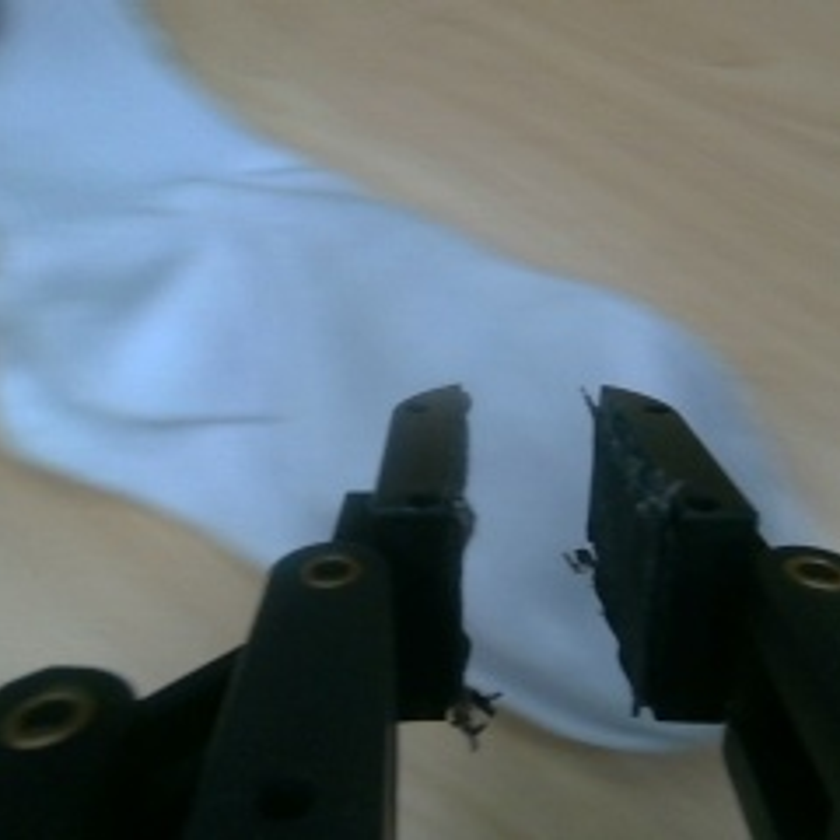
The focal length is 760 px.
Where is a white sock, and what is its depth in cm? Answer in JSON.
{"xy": [222, 306], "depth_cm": 19.5}
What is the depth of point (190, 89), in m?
0.221
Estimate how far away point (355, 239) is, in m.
0.202
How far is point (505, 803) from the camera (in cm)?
15.4
